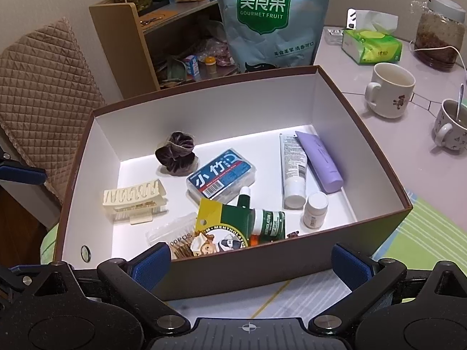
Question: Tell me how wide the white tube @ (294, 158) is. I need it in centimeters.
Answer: It's about 3.3 centimeters across.

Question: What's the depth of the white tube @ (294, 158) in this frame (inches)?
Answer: Roughly 14.8 inches.

